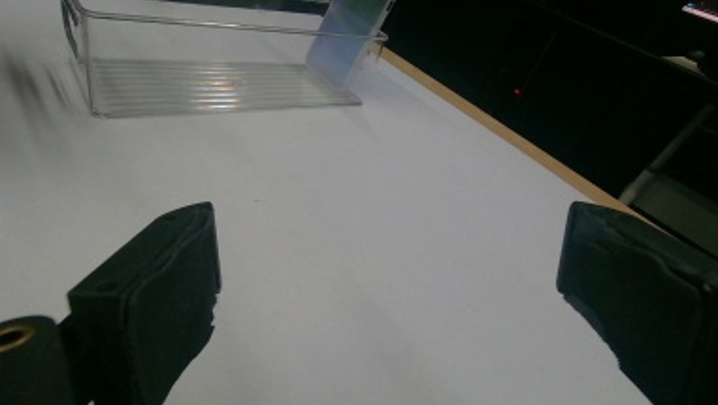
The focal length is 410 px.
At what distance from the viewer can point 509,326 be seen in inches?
9.74

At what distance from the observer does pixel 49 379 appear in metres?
0.05

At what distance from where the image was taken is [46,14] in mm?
377

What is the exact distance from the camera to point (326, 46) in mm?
430

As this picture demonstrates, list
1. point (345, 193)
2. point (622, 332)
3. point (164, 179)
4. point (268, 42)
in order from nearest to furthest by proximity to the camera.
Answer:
point (622, 332) → point (164, 179) → point (345, 193) → point (268, 42)

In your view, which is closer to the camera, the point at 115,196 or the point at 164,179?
the point at 115,196

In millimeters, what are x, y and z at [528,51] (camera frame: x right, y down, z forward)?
(796, -709, 1918)

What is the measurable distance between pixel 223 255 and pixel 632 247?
19.5cm

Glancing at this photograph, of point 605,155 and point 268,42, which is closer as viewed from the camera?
point 268,42

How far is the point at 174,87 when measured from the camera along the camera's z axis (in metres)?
0.34

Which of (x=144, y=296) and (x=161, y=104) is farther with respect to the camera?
(x=161, y=104)

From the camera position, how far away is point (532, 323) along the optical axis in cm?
25.6

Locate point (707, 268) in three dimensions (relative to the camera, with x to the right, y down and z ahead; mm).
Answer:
(57, 11, 67)

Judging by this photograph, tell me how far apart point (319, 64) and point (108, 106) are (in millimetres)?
216

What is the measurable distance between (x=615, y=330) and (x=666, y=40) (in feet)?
5.35

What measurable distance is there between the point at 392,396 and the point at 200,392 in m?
0.09

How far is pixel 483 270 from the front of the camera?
28.1 centimetres

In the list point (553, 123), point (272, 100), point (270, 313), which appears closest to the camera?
point (270, 313)

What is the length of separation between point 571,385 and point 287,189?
8.20 inches

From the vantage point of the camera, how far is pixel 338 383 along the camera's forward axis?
0.616 feet

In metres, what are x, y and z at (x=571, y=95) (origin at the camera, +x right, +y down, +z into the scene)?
(0.898, -0.454, 1.728)

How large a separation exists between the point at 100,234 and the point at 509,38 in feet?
5.28

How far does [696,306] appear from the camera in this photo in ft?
0.21
